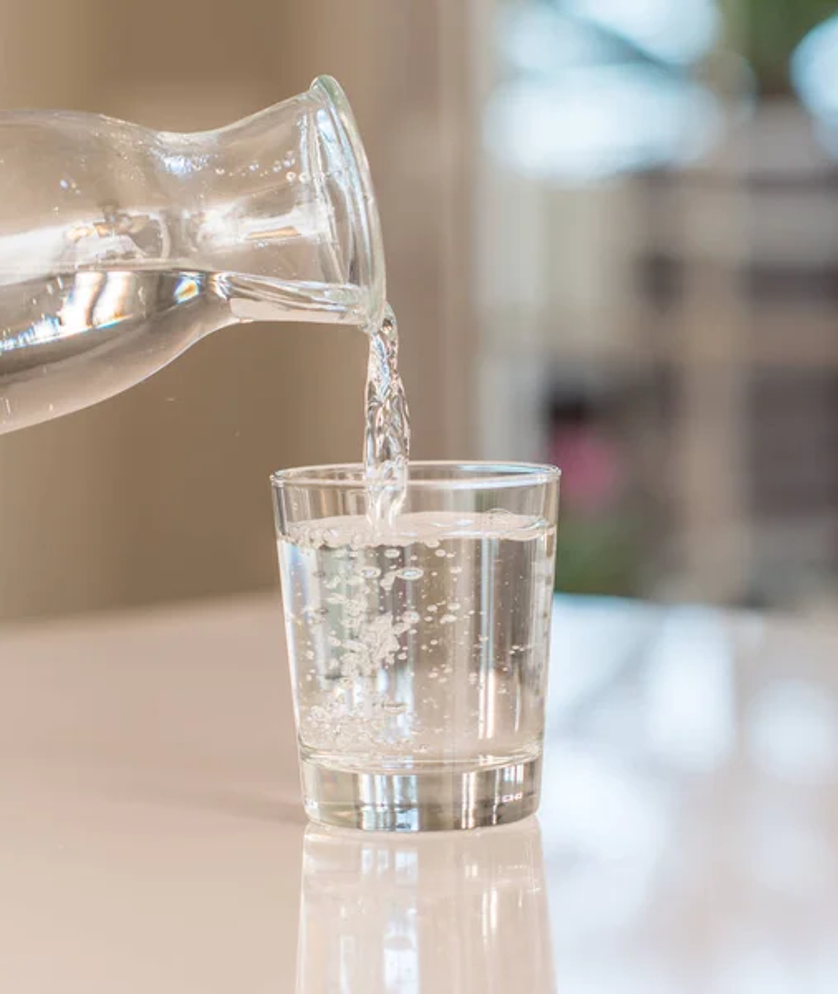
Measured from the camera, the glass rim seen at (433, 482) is 621 millimeters away.
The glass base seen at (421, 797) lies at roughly 620 millimeters from the camera.
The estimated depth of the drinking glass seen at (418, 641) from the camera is 617 millimeters.
